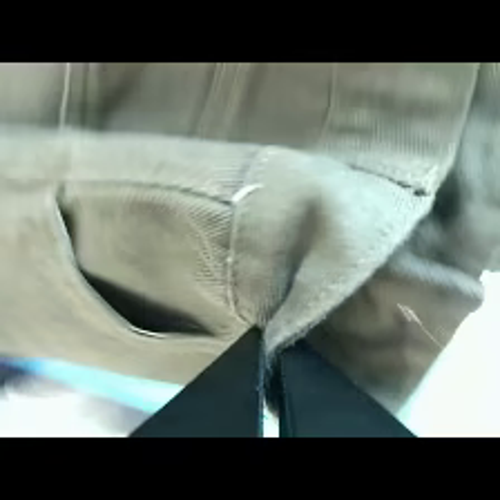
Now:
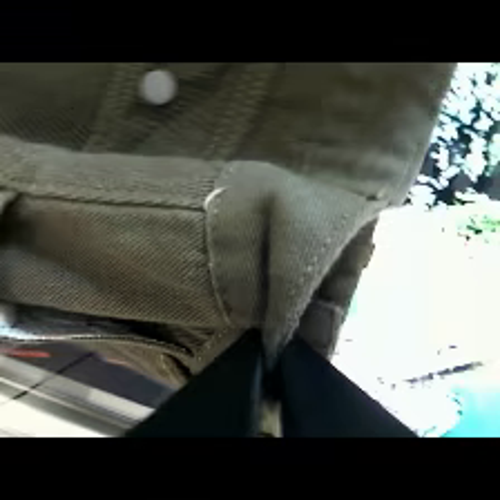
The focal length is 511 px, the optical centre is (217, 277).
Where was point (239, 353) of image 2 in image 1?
on the gripper
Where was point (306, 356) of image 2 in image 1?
on the gripper
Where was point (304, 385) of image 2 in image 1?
on the gripper
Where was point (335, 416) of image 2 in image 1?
on the gripper
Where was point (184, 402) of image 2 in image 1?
on the gripper
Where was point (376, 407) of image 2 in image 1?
on the gripper
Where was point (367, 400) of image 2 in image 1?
on the gripper
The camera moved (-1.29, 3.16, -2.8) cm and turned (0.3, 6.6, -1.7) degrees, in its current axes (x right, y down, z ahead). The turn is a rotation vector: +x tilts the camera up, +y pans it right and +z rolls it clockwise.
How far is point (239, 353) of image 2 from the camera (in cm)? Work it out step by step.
Match in image 1: it moves with the camera, so can't triangulate
Estimated depth ~ 13.9 cm
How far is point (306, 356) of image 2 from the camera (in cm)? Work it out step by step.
Match in image 1: it moves with the camera, so can't triangulate
Estimated depth ~ 13.8 cm
